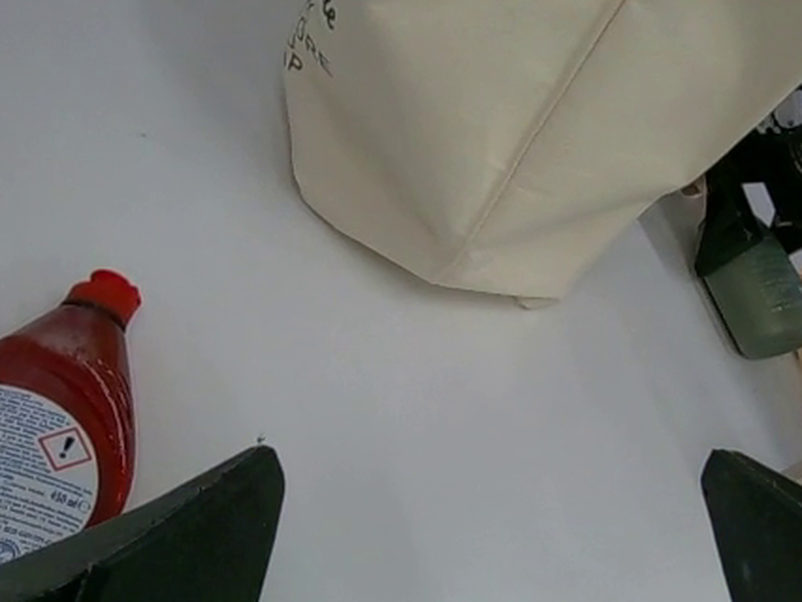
What lateral offset separates the bag near column 509, row 79 from the gripper's fingertips, in metres?
Right: 0.002m.

fingers to the red bottle near column 19, row 443 how far
In metres, please.
About 0.243m.

How much approach distance remains between the fingertips and the bag near column 509, row 79, in metres?
About 0.279m.

